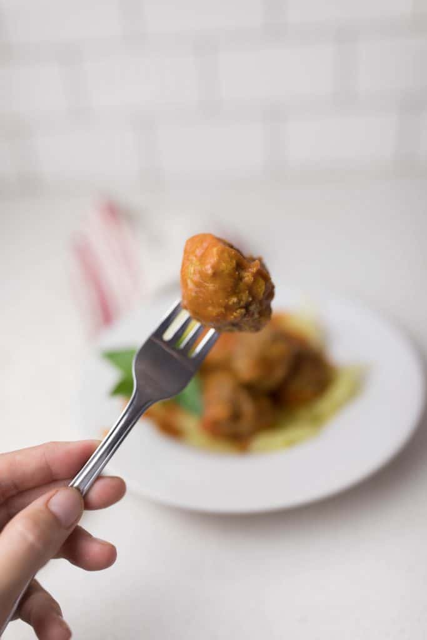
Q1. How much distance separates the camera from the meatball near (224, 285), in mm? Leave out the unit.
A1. 454

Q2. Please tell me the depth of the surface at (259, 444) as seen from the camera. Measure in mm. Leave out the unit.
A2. 586

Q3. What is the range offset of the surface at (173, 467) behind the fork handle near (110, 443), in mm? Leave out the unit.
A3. 112

